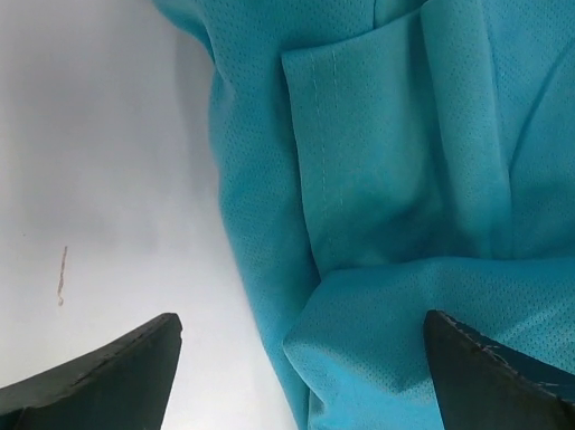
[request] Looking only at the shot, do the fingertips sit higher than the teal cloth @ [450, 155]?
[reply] No.
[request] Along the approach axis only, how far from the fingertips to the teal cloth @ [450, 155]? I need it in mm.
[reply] 46 millimeters in the pointing direction.
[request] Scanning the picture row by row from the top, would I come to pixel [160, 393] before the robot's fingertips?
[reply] No.
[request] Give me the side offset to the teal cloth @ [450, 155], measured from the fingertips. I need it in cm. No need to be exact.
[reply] It comes to 5 centimeters to the right.
